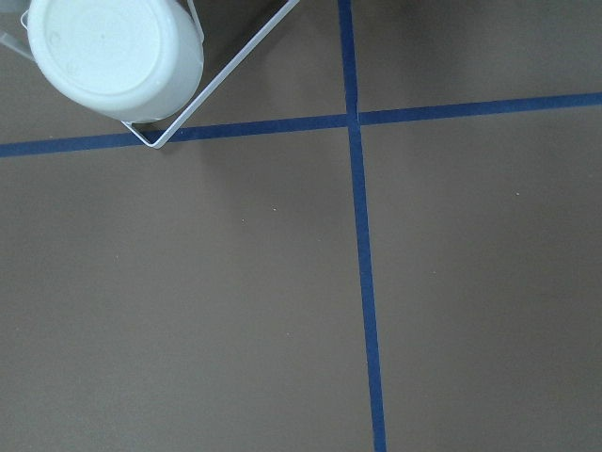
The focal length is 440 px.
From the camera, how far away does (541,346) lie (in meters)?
0.356

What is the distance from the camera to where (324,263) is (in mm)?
343

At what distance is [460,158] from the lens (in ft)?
1.117

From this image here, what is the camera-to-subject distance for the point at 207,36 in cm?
32.4

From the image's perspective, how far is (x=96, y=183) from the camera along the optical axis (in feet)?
1.084

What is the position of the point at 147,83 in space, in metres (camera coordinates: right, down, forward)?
(-0.062, -0.059, 0.177)

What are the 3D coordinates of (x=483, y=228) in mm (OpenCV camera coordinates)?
(143, 0, 346)

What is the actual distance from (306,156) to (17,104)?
21.8cm

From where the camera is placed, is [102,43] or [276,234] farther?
[276,234]

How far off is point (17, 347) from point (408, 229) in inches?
12.54

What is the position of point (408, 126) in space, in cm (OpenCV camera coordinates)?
(8.3, -7.8, 33.7)

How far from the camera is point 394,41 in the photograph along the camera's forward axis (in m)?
0.331

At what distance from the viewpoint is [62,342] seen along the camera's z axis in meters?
0.340

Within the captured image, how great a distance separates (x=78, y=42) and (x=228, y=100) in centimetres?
16.6

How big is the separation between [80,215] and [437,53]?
298 millimetres

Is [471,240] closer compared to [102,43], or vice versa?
[102,43]

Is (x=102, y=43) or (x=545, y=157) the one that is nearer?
(x=102, y=43)

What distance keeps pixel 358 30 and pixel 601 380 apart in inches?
13.59

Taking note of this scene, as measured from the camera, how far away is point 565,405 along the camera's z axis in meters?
0.361

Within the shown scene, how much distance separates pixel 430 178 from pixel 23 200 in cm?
31.1

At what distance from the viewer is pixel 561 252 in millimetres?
350
